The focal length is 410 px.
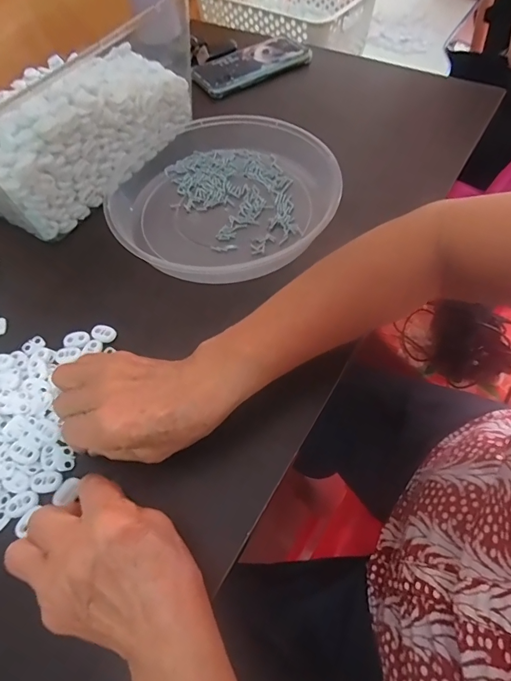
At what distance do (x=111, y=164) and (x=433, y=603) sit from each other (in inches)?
19.65

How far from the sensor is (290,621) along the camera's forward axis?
397mm

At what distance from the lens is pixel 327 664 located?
38.0 centimetres

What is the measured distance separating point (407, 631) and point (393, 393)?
0.249 m

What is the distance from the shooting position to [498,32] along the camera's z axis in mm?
989

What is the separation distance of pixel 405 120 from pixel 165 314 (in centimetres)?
40.8

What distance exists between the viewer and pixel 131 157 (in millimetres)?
476

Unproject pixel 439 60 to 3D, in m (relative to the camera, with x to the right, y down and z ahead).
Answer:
(0.358, -0.546, 0.801)

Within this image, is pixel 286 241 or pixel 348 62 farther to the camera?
pixel 348 62

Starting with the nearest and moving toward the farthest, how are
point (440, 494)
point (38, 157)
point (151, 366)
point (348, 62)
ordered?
point (151, 366), point (440, 494), point (38, 157), point (348, 62)

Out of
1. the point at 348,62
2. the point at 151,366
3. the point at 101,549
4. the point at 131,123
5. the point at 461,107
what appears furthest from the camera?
the point at 348,62

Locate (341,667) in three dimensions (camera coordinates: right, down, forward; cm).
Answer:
(7.9, 30.1, 37.8)

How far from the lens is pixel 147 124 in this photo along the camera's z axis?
46.8cm

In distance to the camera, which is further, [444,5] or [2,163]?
[444,5]

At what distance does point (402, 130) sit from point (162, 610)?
56.8 cm

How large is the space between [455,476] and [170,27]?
674mm

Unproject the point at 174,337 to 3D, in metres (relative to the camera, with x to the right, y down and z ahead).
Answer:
(-0.073, -0.003, 0.368)

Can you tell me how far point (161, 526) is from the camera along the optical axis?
0.247 metres

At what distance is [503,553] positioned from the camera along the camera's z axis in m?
0.245

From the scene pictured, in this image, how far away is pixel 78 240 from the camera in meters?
0.444

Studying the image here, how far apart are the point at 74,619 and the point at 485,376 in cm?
65.6

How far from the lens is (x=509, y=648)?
0.713 feet

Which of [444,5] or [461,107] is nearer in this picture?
[461,107]
